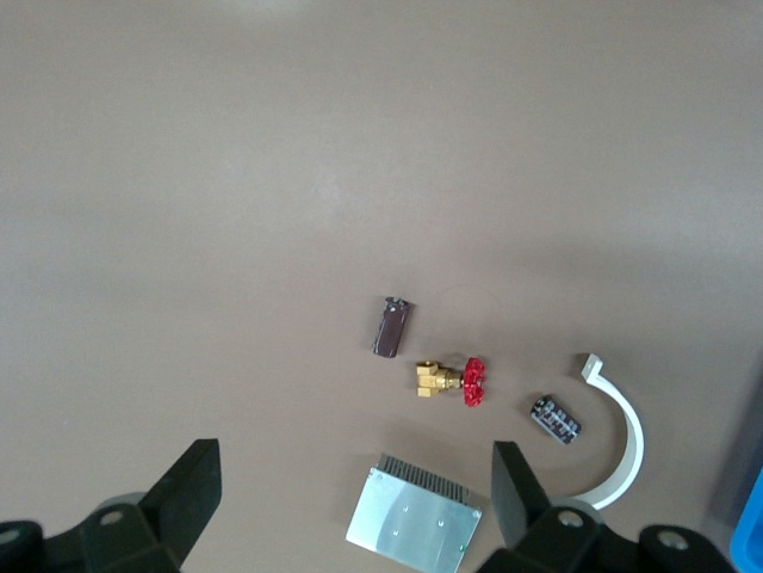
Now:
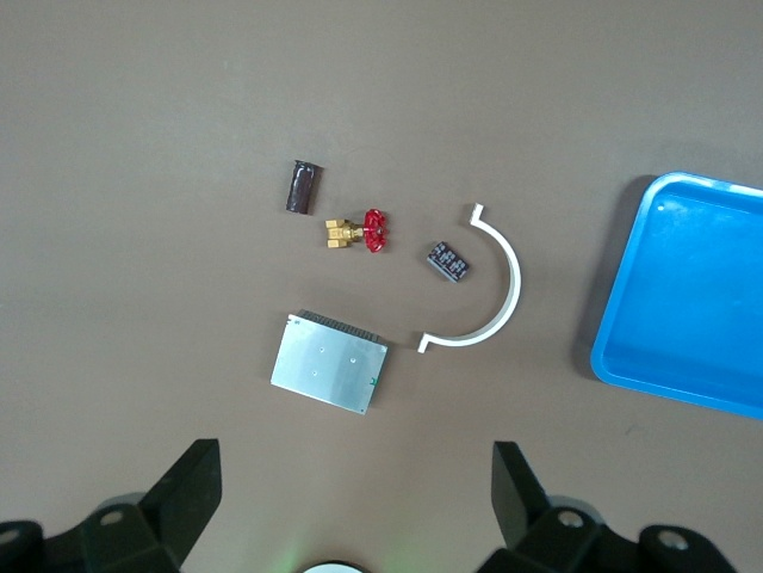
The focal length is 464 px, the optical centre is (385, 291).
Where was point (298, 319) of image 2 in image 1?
[381, 473]
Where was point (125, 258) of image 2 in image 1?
[194, 385]
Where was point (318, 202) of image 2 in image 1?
[408, 341]
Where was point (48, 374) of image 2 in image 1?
[107, 496]
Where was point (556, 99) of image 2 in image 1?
[694, 241]
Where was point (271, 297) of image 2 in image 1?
[349, 438]
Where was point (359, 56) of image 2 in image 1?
[462, 186]
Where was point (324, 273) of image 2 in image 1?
[410, 418]
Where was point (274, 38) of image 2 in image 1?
[368, 164]
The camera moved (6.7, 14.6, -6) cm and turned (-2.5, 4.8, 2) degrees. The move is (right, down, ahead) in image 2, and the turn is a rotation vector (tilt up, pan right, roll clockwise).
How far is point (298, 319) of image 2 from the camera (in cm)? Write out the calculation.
Match in image 1: (381, 473)
Lens distortion: small
With the camera's turn undone = (381, 473) rotated by (2.5, -4.8, -2) degrees = (348, 451)
Disparity in y = 451 - 319 = 132 px
Pixels from centre = 451 - 291 = 160 px
Depth = (focal length × move down - pixels from centre × move ahead) / disparity = (464 × 14.6 - 160 × (-6)) / 132 = (6774.4 - (-960)) / 132 = 7734.4 / 132 = 58.6 cm
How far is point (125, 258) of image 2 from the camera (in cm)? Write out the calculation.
Match in image 1: (194, 385)
Lens distortion: small
With the camera's turn undone = (194, 385) rotated by (2.5, -4.8, -2) degrees = (152, 375)
Disparity in y = 375 - 258 = 117 px
Pixels from centre = 375 - 291 = 84 px
Depth = (focal length × move down - pixels from centre × move ahead) / disparity = (464 × 14.6 - 84 × (-6)) / 117 = (6774.4 - (-504)) / 117 = 7278.4 / 117 = 62.2 cm
